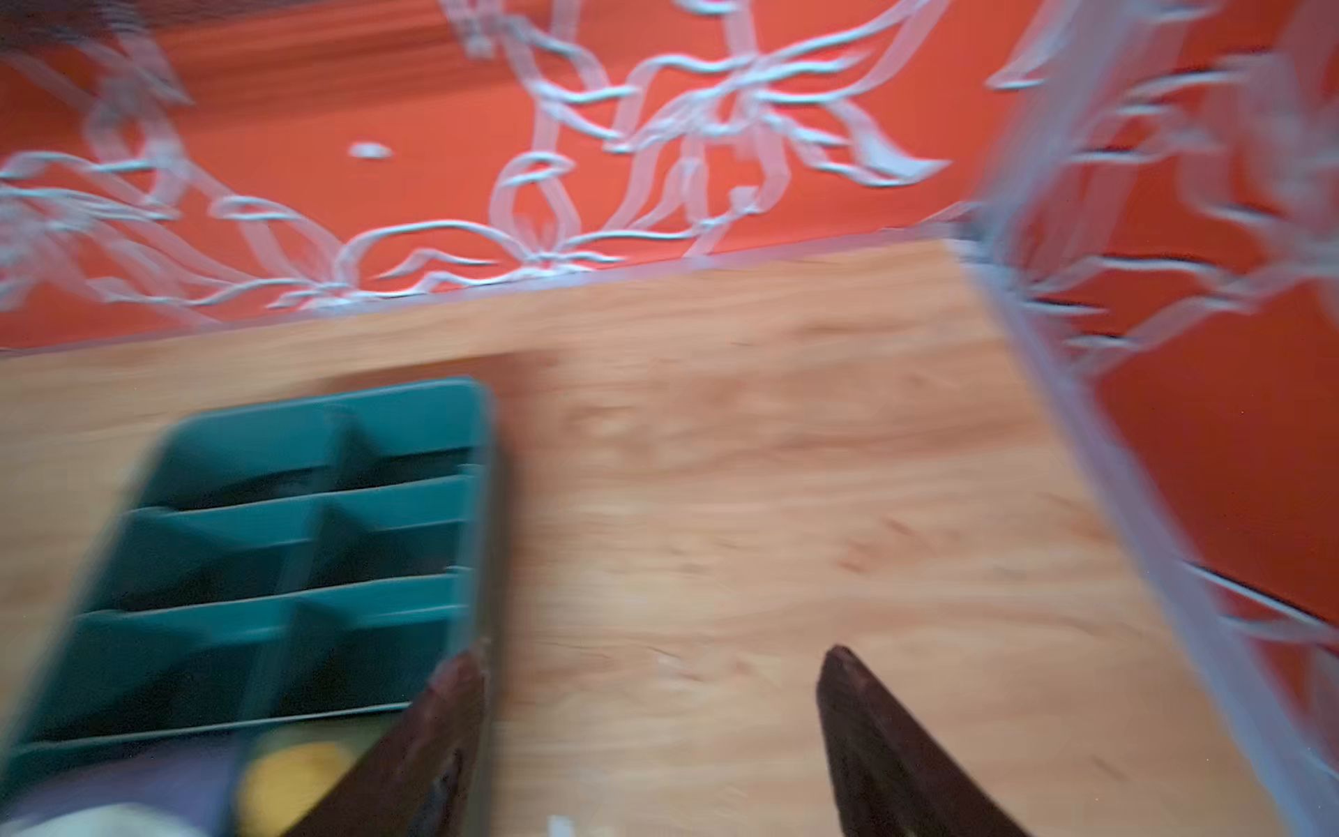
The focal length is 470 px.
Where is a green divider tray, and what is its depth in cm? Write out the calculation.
Pixel: (365, 594)
Endpoints: (197, 415), (275, 724)
Size in pixels = √((275 − 197)² + (724 − 415)²) = 319 px
True size ≈ 21.6 cm
Depth = focal length × true size ÷ size in pixels = 470 × 21.6 ÷ 319 = 31.8 cm
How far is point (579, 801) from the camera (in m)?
0.267
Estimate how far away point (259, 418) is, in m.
0.344
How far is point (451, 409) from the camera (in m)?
0.348
